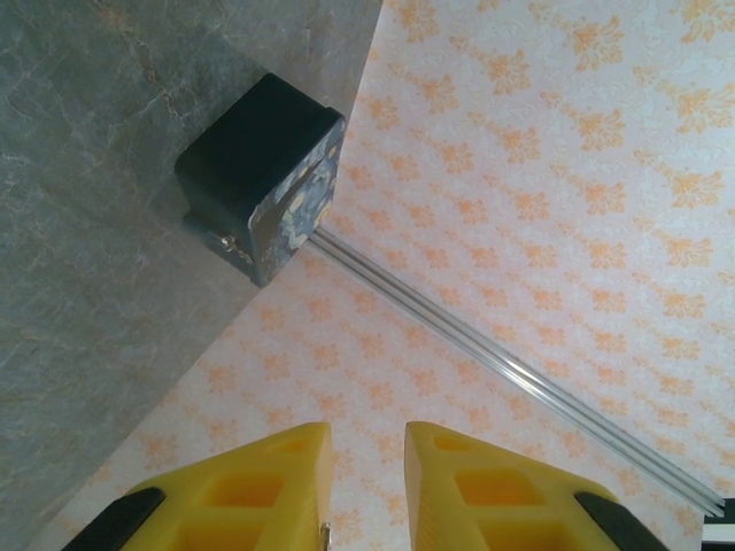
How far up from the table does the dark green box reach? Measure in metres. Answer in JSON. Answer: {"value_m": 0.076}
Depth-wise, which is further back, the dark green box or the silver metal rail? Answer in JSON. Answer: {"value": "silver metal rail"}
